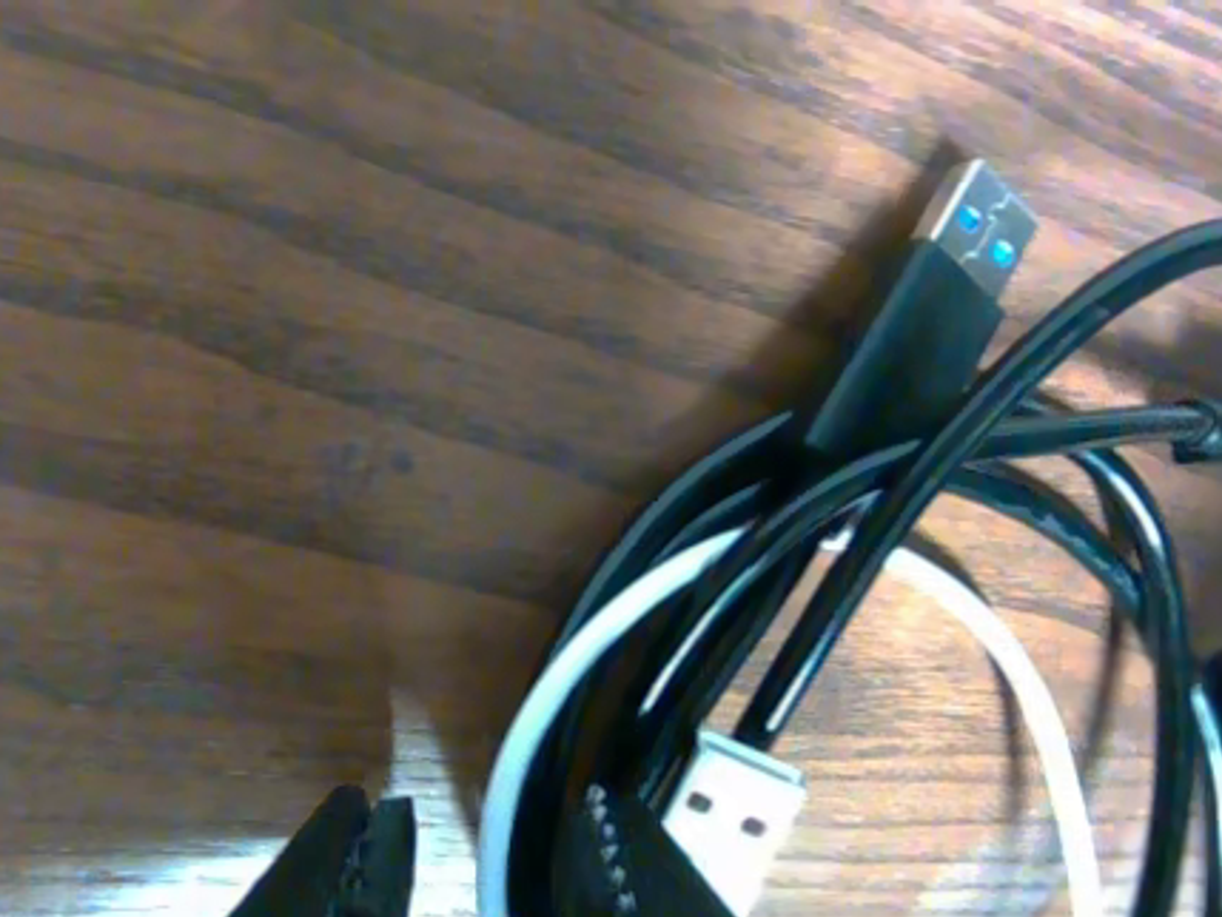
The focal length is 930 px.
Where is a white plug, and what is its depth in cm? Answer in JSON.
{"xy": [739, 798], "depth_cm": 9.8}
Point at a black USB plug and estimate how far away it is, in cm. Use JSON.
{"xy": [915, 357], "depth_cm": 10.3}
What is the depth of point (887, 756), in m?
0.122
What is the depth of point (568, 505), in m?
0.102
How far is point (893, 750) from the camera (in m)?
0.122
